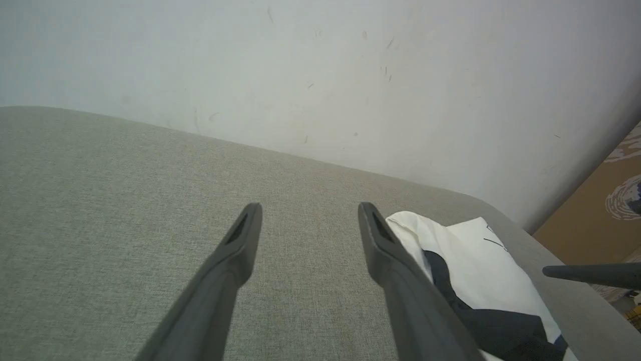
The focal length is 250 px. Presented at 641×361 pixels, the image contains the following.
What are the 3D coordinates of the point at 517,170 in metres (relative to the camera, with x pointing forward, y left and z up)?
(0.840, -0.691, 0.015)

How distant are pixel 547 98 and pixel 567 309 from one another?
2.102ft

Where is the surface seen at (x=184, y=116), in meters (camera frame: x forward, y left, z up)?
(0.568, 0.305, 0.134)

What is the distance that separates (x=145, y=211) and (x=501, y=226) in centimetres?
64.4

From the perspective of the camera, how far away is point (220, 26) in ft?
1.597

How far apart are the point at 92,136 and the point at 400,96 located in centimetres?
61.5

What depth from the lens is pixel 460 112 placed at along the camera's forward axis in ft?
2.234

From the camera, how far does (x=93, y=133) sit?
345 millimetres

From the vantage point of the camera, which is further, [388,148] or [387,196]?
[388,148]

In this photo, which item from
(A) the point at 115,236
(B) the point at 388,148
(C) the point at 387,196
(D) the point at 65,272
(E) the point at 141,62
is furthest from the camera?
(B) the point at 388,148

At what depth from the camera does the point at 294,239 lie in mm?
268

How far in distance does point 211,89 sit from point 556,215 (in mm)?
1262

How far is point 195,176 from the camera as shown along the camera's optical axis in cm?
31.2

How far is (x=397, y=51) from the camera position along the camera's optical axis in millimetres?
567

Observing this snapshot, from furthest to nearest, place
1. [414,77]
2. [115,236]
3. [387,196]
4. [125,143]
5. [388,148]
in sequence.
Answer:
1. [388,148]
2. [414,77]
3. [387,196]
4. [125,143]
5. [115,236]

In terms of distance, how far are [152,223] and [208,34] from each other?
0.423 meters

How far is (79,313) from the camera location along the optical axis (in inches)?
6.32

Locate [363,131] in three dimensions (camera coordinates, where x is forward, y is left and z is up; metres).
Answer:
(0.663, -0.123, 0.114)

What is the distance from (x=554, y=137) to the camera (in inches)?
31.12

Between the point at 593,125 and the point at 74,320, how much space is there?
1.301 meters

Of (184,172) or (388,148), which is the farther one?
(388,148)

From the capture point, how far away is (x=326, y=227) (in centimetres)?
30.0

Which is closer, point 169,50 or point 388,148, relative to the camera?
point 169,50
